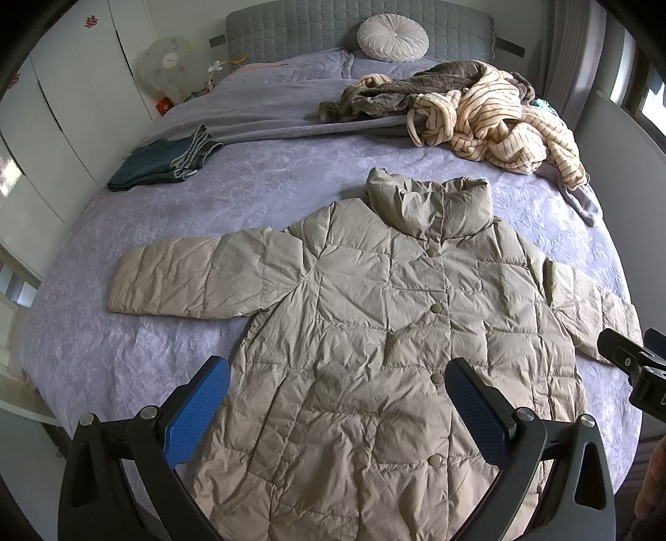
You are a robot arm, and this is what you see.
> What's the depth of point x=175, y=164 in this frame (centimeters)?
54.4 cm
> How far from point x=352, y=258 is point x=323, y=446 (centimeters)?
26.3 cm
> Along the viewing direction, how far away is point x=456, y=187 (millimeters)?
424 mm
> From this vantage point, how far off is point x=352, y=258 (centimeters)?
38.6 cm
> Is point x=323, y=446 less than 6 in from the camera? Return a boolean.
False
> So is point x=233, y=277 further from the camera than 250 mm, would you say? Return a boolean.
True
